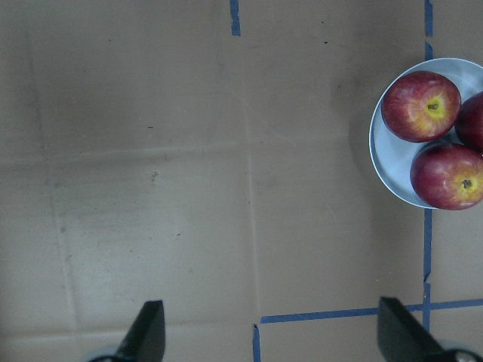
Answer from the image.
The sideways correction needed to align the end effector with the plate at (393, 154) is 0.177 meters right.
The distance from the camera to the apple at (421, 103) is 0.370 meters.
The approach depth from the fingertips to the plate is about 0.288 meters.
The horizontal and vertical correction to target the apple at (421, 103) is 0.177 meters right and 0.121 meters up.
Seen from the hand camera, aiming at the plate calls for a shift up.
